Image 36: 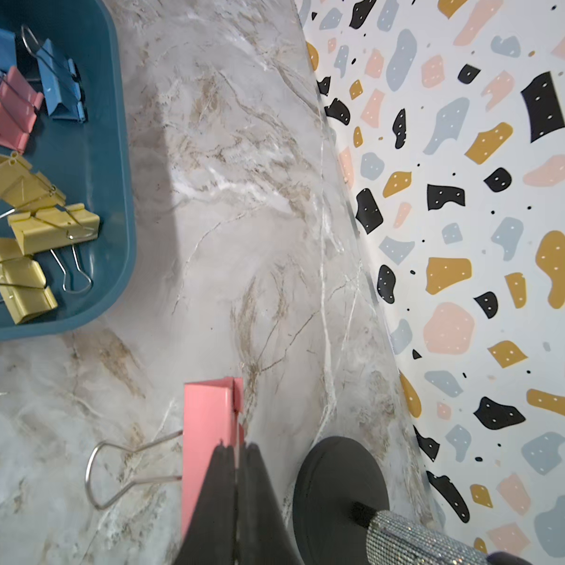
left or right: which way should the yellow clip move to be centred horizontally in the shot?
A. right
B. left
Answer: A
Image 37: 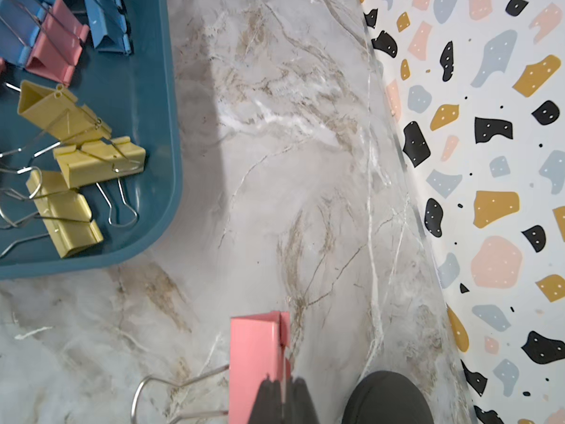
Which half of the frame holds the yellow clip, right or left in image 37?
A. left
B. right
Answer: A
